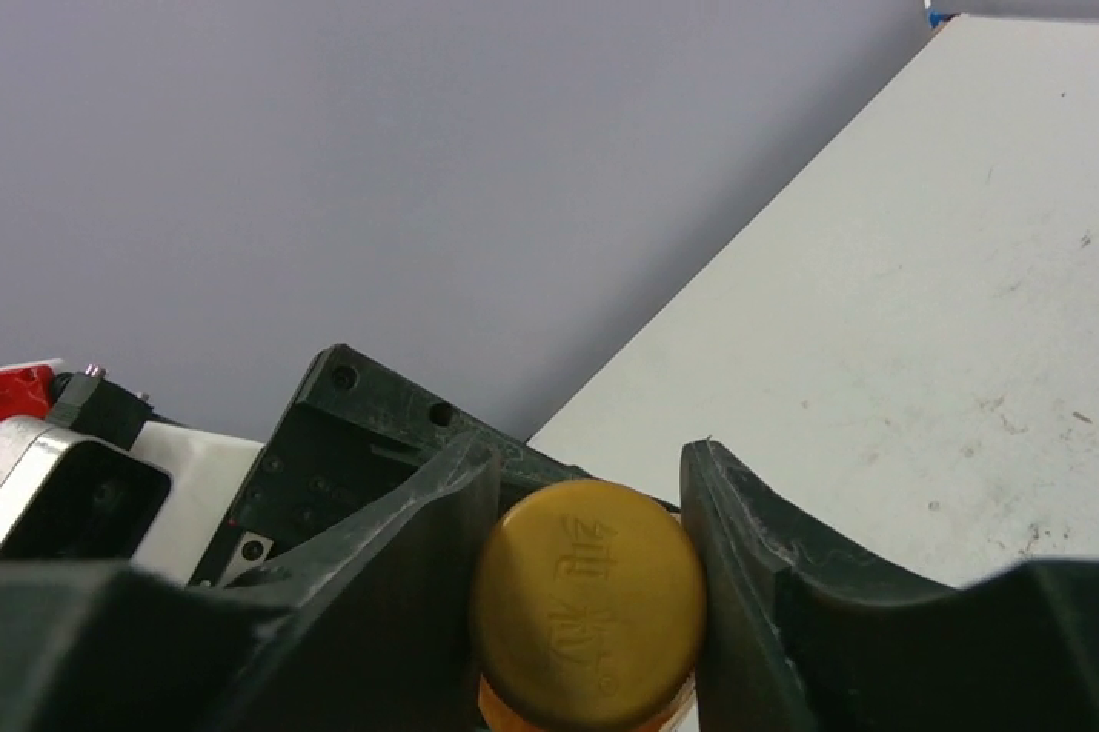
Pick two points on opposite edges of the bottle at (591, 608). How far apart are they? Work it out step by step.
Real size ≈ 3.7 cm
Endpoints: (471, 608), (704, 608)
Apparent size = 704 - 471 = 233 px
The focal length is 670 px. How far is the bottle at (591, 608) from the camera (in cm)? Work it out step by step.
Distance = focal length * real size / apparent size = 670 * 3.7 / 233 = 10.6 cm
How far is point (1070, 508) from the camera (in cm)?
41.0
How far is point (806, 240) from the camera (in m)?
0.674
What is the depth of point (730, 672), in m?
0.096
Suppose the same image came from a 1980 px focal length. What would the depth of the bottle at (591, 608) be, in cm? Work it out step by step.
Distance = focal length * real size / apparent size = 1980 * 3.7 / 233 = 31.4 cm
